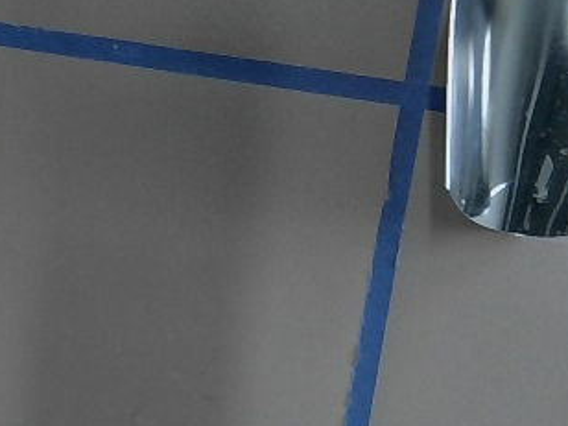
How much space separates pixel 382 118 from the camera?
0.355 metres

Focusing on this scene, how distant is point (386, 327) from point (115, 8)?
17.6cm

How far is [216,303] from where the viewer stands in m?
0.359

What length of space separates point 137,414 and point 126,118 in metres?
0.126

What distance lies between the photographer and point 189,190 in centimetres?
35.9

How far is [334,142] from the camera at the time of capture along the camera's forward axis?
356 mm

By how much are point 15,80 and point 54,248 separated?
7.4 cm

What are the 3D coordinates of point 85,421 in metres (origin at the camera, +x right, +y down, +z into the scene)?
(-0.085, 0.090, 0.363)

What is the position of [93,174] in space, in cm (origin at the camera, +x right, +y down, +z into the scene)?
(-8.1, -1.7, 36.0)

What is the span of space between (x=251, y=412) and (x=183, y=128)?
4.86 inches

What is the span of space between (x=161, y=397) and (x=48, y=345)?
0.053 m

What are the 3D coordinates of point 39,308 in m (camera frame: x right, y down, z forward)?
(-0.105, 0.041, 0.363)

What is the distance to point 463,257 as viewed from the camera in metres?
0.355

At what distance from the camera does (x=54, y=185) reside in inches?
14.21

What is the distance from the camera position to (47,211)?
1.186ft

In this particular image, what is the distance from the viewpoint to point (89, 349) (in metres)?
0.362

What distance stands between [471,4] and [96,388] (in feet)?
0.715

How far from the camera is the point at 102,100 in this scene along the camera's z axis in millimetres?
359
